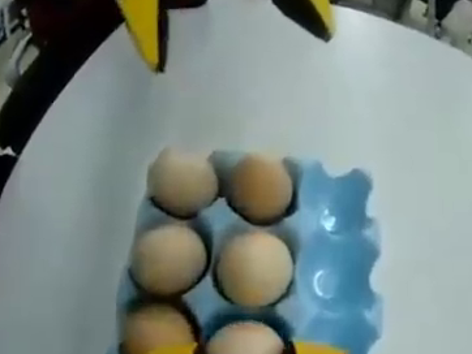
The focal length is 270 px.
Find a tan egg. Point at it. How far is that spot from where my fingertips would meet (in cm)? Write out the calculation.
Where the fingertips would meet: pixel (266, 326), depth ≈ 12.8 cm
Tan egg: pixel (181, 180), depth ≈ 15.0 cm
Forward = object depth − fingertip depth = 15.0 − 12.8 = 2.2 cm
Right of the fingertips ≈ -4.6 cm
Down from the fingertips ≈ -7.5 cm
Straight-line distance = √(forward² + right² + down²) = √(2.2² + (-4.6)² + (-7.5)²) = 9.1 cm
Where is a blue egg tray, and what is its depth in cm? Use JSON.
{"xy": [329, 305], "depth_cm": 14.1}
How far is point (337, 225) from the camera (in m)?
0.163
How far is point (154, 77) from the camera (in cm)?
25.9
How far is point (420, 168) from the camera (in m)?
0.207
